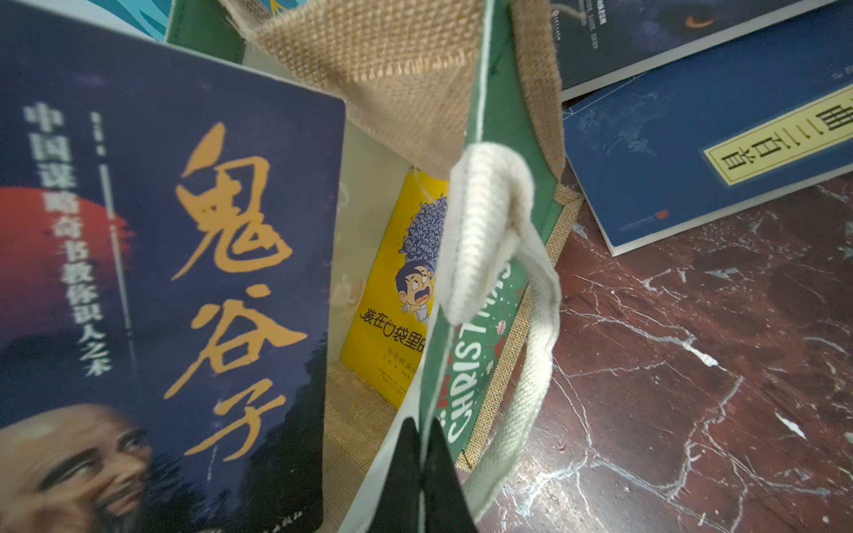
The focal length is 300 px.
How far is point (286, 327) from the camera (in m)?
0.128
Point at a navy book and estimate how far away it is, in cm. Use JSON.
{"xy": [170, 161], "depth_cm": 8.5}
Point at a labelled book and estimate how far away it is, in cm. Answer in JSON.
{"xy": [617, 39], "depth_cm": 24.8}
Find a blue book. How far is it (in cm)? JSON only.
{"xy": [724, 130], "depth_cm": 21.2}
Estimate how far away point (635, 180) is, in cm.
23.3
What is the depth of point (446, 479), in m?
0.069
